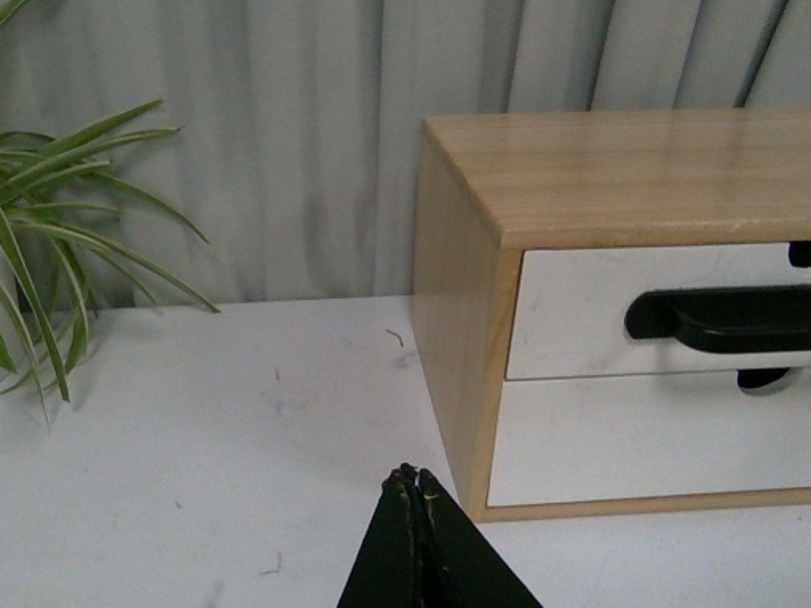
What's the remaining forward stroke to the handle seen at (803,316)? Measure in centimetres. 20.6 cm
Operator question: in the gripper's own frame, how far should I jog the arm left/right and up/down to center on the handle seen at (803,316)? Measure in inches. 9.1 in right, 3.3 in down
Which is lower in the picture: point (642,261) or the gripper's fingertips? the gripper's fingertips
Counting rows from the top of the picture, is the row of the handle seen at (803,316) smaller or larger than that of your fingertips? smaller
